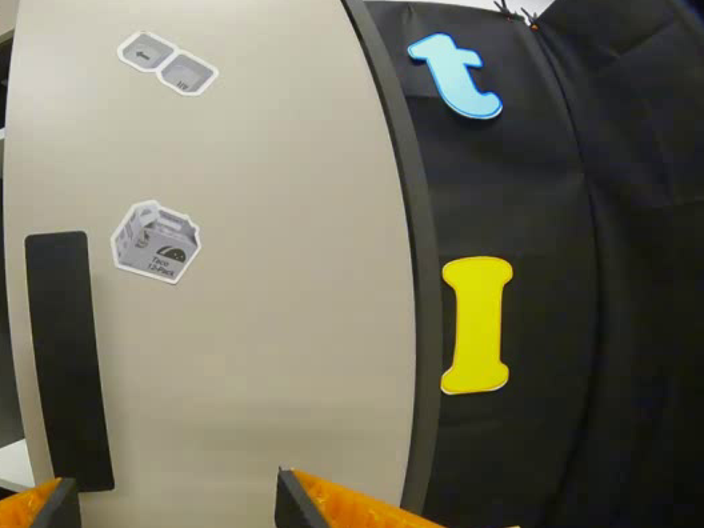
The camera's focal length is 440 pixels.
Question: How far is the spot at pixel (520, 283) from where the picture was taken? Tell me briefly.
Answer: I'd estimate 871 millimeters.

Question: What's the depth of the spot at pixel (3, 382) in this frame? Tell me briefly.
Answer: That's 390 millimeters.

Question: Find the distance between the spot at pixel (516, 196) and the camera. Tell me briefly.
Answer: Approximately 883 millimeters.

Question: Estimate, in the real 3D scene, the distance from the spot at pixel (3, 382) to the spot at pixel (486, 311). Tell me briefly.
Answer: approx 868 millimeters

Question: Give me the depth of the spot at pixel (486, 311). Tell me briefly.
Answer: 872 millimeters from the camera.

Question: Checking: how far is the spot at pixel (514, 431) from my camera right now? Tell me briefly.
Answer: Around 844 millimeters.

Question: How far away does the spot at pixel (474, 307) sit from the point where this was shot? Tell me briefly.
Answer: It's about 873 millimeters away.

